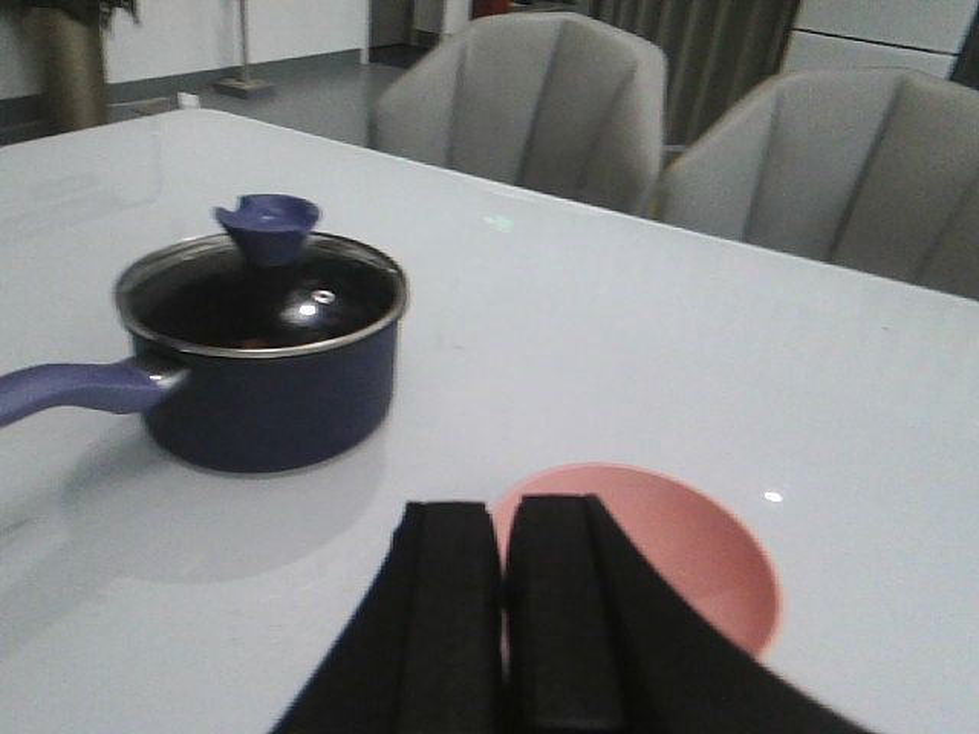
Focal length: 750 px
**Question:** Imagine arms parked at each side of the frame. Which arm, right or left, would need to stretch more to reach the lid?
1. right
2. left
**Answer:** 1

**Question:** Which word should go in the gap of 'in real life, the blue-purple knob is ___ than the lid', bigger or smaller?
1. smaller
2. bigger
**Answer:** 1

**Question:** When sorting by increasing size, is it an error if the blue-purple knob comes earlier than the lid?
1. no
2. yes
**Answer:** 1

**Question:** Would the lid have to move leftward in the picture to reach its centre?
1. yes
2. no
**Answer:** 2

